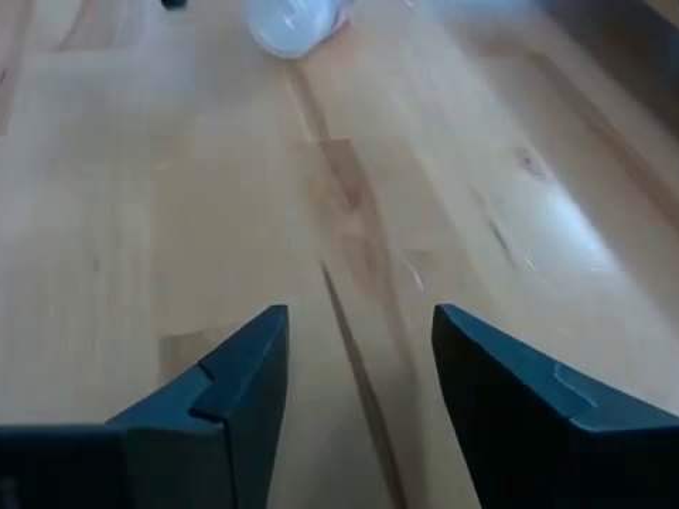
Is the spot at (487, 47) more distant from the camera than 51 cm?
No
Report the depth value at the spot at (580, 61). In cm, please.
21.6 cm
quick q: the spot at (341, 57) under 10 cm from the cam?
No
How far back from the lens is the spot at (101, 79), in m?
0.166 m
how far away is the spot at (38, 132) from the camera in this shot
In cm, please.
14.6 cm
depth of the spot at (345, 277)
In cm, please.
12.7 cm
